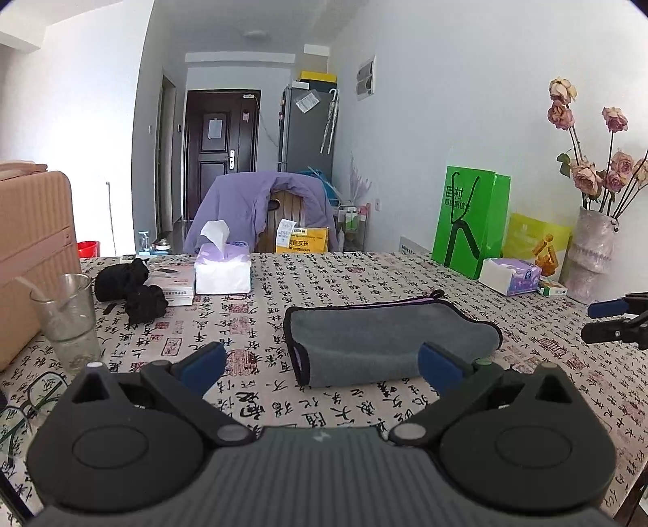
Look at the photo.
What depth does the camera see the spot at <440, 99> at? -> 1.29 meters.
depth of the spot at <273, 369> -> 0.35 meters.
Which has the larger distance to the camera, the spot at <114, 255> or the spot at <541, 189>? -> The spot at <114, 255>.
closer one? the spot at <367, 149> / the spot at <152, 227> -> The spot at <367, 149>.
Quick one: depth of the spot at <290, 89>? -> 2.77 meters.
Any idea how far the spot at <541, 189> is from the spot at <114, 255>? -> 3.22 meters.
